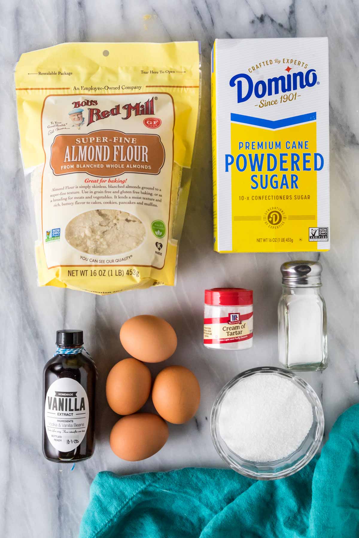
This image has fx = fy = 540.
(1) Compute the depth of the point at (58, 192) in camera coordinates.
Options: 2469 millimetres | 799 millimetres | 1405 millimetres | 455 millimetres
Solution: 455 millimetres
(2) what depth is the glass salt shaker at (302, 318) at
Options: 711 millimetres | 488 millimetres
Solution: 488 millimetres
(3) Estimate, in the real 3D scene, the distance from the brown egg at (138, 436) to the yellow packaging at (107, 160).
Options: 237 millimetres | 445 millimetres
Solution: 237 millimetres
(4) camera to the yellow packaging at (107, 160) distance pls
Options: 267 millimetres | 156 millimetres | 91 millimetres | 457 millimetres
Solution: 457 millimetres
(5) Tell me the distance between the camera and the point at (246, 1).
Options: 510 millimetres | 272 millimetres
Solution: 510 millimetres
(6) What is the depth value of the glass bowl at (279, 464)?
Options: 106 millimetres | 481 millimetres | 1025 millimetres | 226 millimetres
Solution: 481 millimetres
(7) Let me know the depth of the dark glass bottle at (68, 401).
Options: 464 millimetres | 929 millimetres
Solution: 464 millimetres
